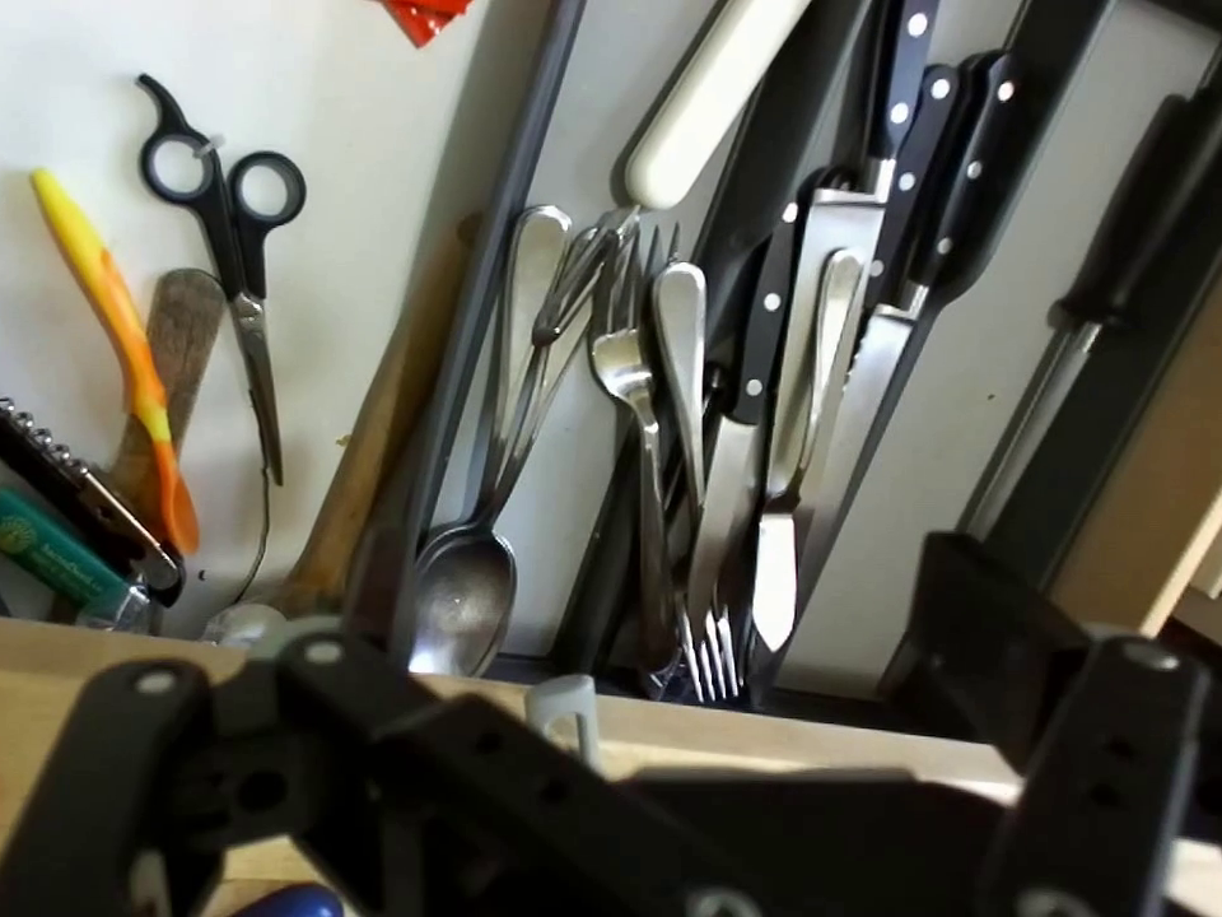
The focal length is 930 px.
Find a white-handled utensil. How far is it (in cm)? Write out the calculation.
Location: (713, 108)
Edge pixels: (679, 77), (740, 116)
Span in pixels = √((740 - 679)² + (116 - 77)²) = 72 px
Actual span ≈ 2.9 cm
Depth = focal length × actual span / span in pixels = 930 × 2.9 / 72 = 37.5 cm
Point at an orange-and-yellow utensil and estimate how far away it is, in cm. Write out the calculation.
Location: (108, 299)
Edge pixels: (60, 182), (197, 544)
Span in pixels = √((197 - 60)² + (544 - 182)²) = 387 px
Actual span ≈ 15.9 cm
Depth = focal length × actual span / span in pixels = 930 × 15.9 / 387 = 38.2 cm
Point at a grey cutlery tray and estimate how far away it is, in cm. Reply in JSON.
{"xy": [495, 229], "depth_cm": 37.1}
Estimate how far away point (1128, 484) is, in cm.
44.2
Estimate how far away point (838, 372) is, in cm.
42.2
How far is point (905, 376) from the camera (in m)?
0.44
